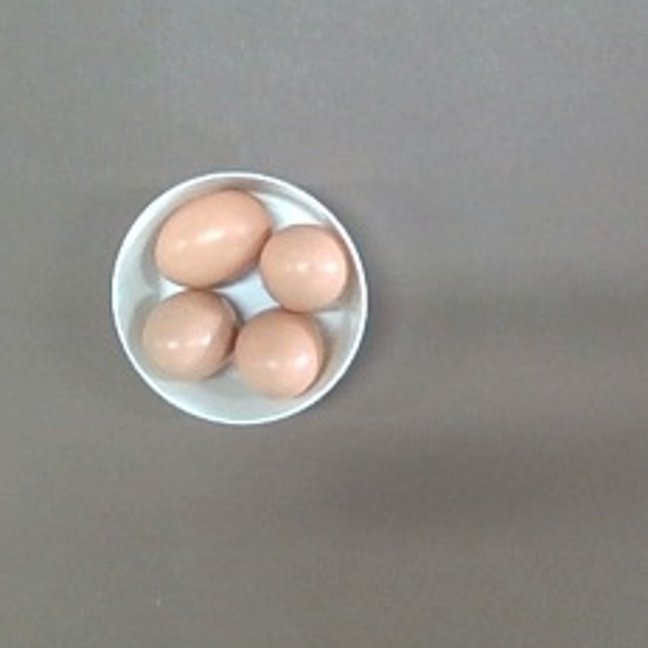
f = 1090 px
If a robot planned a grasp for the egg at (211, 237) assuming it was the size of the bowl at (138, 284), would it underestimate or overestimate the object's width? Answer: Overestimate
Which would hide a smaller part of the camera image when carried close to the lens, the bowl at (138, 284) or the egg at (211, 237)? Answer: The egg
